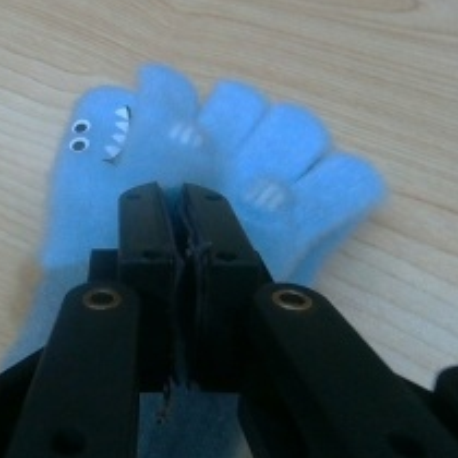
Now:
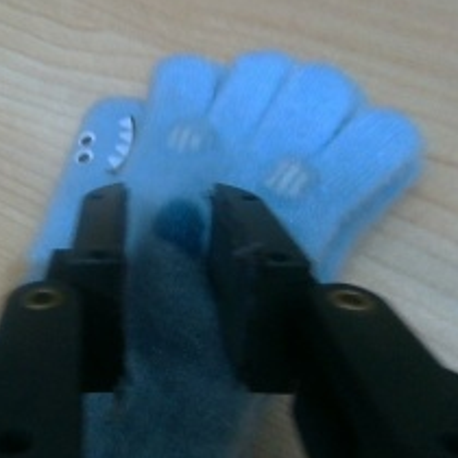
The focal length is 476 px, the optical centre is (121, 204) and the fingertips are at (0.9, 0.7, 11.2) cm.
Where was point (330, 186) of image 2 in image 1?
[304, 209]
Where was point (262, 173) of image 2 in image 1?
[243, 188]
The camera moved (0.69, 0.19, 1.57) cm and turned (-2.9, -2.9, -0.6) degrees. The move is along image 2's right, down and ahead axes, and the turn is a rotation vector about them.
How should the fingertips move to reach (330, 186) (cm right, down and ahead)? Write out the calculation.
In image 1: (304, 209)
Lens distortion: small
Corrected for the turn = (304, 209) rotated by (2.9, 2.9, 0.6) degrees = (332, 187)
Disparity in x = 332 - 330 = 2 px, too small to triangulate
Depth: about 12.1 cm
Right of the camera = (x - centre x) * depth / focal length = (330 - 121) * 12.1 / 476 = 5.3 cm
Down from the camera = (y - centre y) * depth / focal length = (186 - 204) * 12.1 / 476 = -0.5 cm
From the fingertips = (right, down, depth) - fingertips = (5.3, -0.5, 12.1) - (0.9, 0.7, 11.2) = (4.4, -1.2, 0.9) cm
Between the fingers? maybe
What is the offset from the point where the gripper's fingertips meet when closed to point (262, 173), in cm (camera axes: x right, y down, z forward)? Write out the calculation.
In image 1: (243, 188)
Lens distortion: small
Corrected for the turn = (243, 188) rotated by (2.9, 2.9, 0.6) degrees = (270, 165)
Disparity in x = 270 - 262 = 8 px, too small to triangulate
Depth: about 10.9 cm
Right of the camera = (x - centre x) * depth / focal length = (262 - 121) * 10.9 / 476 = 3.2 cm
Down from the camera = (y - centre y) * depth / focal length = (173 - 204) * 10.9 / 476 = -0.7 cm
From the fingertips = (right, down, depth) - fingertips = (3.2, -0.7, 10.9) - (0.9, 0.7, 11.2) = (2.3, -1.4, -0.3) cm
Between the fingers? maybe
